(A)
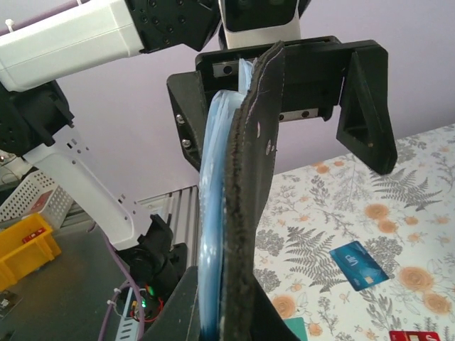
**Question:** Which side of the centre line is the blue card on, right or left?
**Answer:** Right.

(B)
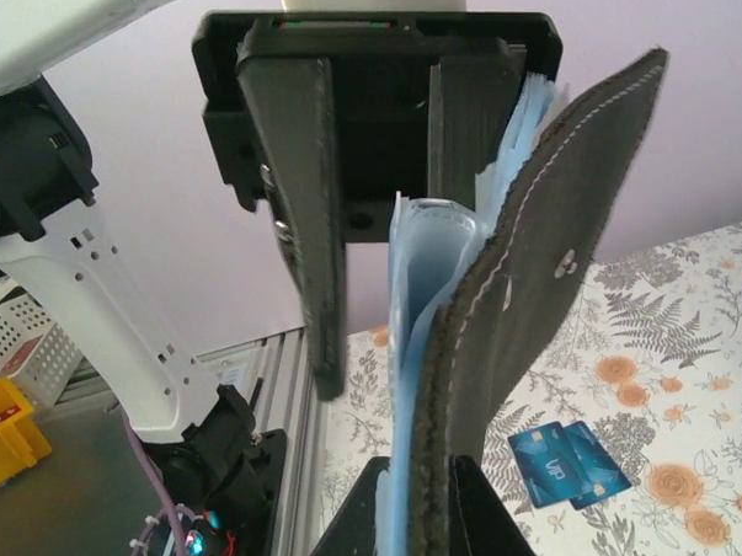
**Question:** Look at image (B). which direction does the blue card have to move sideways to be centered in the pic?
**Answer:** Left.

